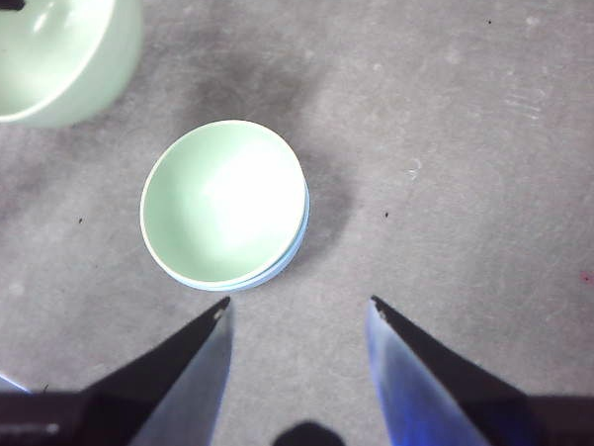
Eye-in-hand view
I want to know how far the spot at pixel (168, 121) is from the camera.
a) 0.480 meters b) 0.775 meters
a)
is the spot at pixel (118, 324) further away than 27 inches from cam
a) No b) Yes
a)
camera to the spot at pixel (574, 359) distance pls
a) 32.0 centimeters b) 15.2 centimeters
a)
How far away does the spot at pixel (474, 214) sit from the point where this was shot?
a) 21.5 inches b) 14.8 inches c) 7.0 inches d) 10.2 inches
b)
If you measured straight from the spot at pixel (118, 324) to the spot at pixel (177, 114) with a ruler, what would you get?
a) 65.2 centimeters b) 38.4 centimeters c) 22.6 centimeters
c)
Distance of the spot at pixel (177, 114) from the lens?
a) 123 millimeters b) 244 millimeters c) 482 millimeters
c)
